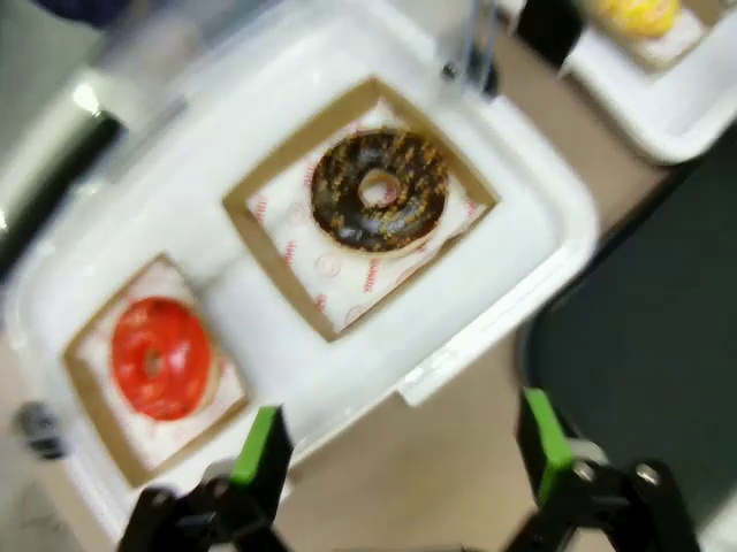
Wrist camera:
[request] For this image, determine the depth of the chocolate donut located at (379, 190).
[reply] 11 in
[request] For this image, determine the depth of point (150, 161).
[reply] 13 in
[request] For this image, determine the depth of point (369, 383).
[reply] 11 in
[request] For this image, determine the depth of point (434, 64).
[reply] 11 in
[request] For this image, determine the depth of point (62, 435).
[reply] 11 in
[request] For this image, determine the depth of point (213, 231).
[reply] 12 in
